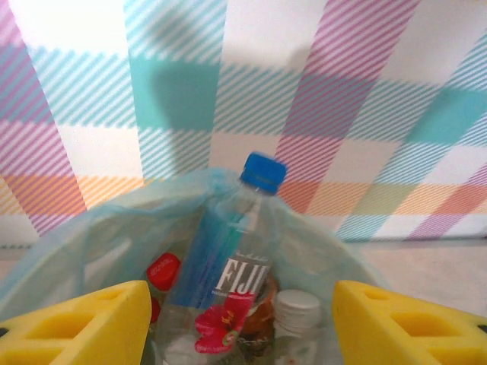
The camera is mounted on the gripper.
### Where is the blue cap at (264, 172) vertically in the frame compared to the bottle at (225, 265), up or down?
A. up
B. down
A.

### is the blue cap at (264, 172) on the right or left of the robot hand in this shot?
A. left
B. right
B.

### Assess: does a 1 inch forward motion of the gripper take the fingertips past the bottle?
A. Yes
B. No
B.

